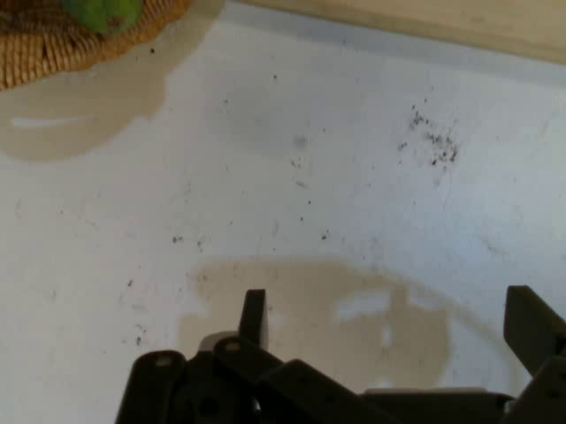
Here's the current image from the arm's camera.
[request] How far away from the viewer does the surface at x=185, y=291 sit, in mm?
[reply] I'd say 334 millimetres.
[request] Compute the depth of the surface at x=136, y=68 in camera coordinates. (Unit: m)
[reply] Looks like 0.347 metres.
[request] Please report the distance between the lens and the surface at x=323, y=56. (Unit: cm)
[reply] It's 32.9 centimetres away.
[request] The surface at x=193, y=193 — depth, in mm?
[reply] Roughly 337 millimetres from the viewpoint.
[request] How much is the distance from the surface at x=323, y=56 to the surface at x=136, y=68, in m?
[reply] Best guess: 0.120 metres.
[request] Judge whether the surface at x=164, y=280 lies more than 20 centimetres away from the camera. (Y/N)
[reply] Y
